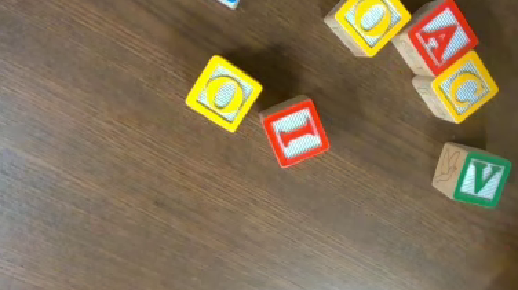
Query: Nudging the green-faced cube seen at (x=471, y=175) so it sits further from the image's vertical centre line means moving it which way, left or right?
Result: right
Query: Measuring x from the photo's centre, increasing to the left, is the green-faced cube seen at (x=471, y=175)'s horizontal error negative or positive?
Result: negative
